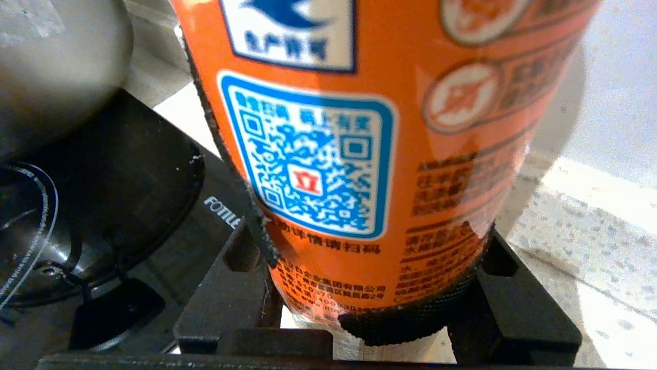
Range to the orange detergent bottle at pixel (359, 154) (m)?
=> The depth is 0.047 m.
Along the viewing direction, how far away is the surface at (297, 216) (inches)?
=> I'd say 2.3 in.
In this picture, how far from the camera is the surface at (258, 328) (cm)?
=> Maybe 6.9 cm.
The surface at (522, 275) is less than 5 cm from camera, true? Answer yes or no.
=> no
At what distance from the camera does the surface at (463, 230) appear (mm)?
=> It's about 62 mm away.
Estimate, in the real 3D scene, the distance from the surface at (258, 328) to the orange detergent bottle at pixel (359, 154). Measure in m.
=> Approximately 0.045 m.
